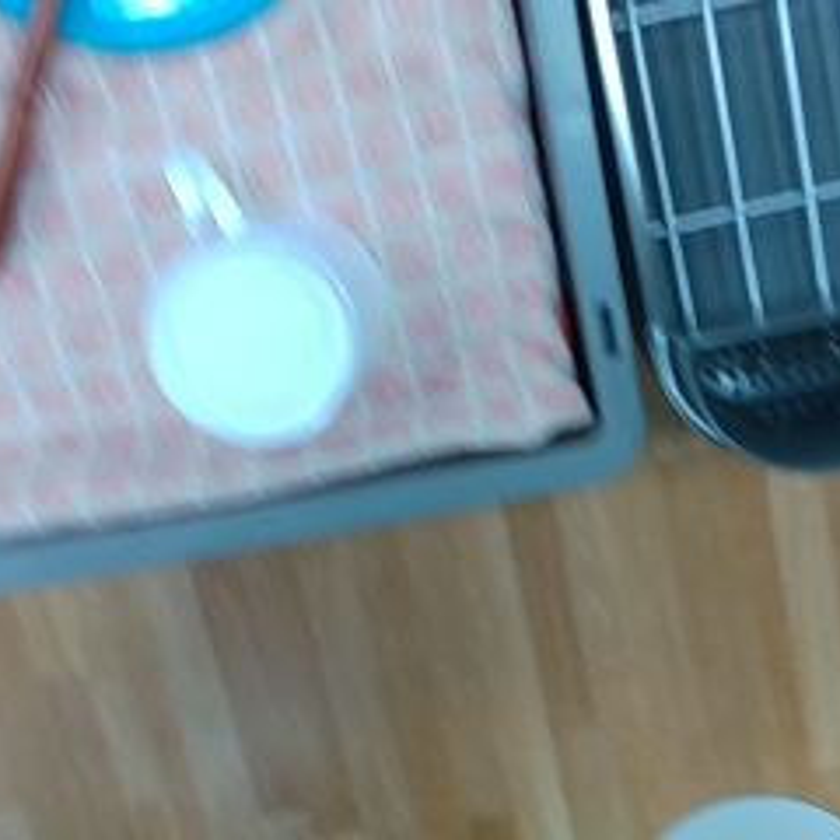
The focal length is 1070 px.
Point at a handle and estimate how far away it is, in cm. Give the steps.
Pixel: (211, 215)
Endpoints: (182, 208), (226, 186)
Apparent size = √((226 − 182)² + (208 − 186)²) = 49 px
True size ≈ 1.8 cm
Depth = focal length × true size ÷ apparent size = 1070 × 1.8 ÷ 49 = 39.3 cm
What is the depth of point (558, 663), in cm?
56.1
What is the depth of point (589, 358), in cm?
40.8
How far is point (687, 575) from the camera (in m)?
0.551
